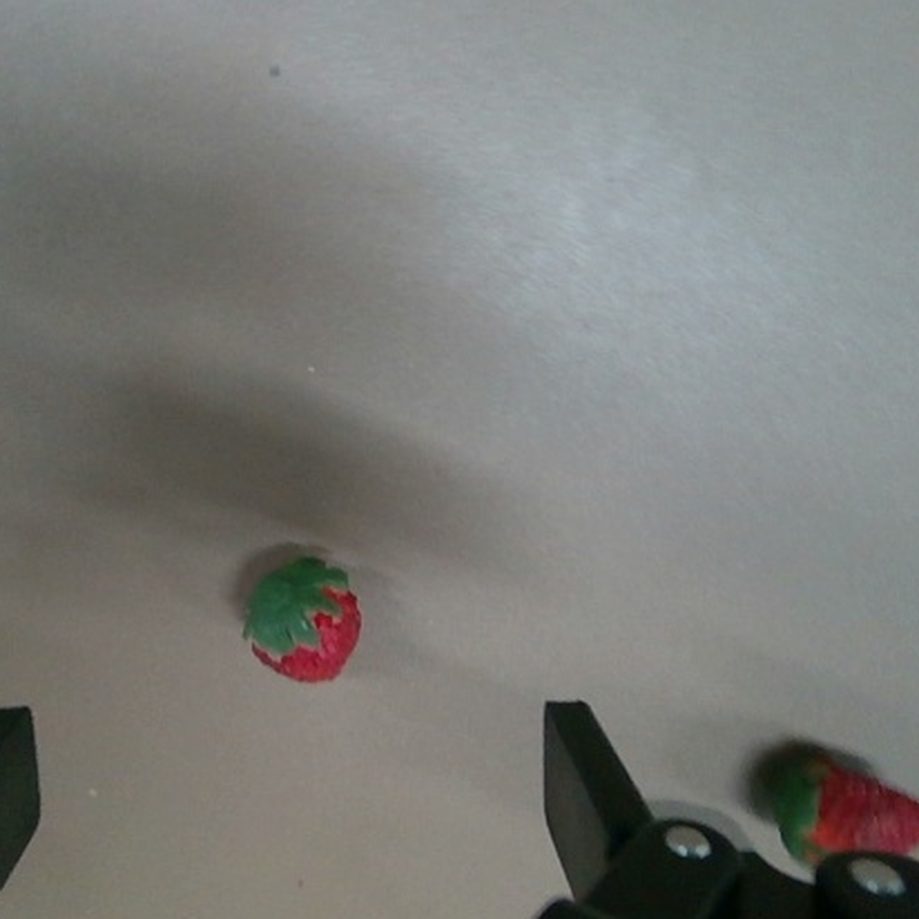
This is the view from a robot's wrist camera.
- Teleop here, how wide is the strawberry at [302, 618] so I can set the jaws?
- In reality, the strawberry at [302, 618] is 0.029m wide.
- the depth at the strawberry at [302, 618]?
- From the viewpoint of this photo, the strawberry at [302, 618] is 0.223m away.
